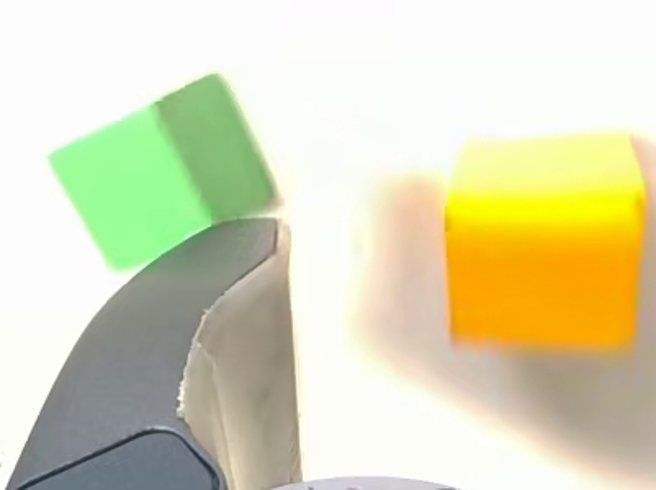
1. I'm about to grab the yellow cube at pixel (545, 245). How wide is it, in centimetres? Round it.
4cm
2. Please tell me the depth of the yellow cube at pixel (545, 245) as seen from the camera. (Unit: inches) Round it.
5in
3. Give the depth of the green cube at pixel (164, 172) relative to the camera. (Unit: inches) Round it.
6in
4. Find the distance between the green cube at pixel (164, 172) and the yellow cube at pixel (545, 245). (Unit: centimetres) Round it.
9cm
